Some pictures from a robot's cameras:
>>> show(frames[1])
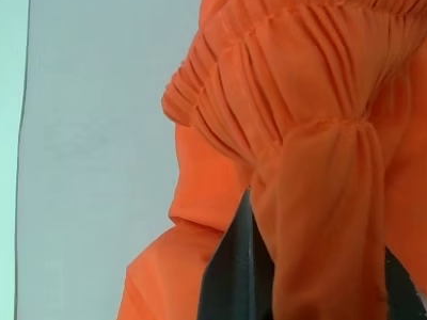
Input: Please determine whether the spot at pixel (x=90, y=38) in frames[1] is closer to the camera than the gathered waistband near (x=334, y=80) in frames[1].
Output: no
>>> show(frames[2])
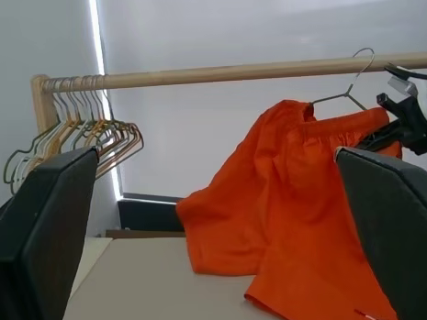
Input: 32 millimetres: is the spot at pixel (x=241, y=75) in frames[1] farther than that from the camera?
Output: yes
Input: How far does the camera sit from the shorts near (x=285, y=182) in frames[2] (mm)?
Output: 617
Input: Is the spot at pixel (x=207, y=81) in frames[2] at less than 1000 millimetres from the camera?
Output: yes
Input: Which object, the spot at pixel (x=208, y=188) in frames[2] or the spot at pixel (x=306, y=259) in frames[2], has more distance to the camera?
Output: spot at pixel (x=208, y=188) in frames[2]
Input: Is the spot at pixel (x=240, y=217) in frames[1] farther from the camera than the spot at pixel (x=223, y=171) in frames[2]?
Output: no
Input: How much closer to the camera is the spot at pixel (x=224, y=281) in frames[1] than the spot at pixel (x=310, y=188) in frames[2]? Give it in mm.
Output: 523
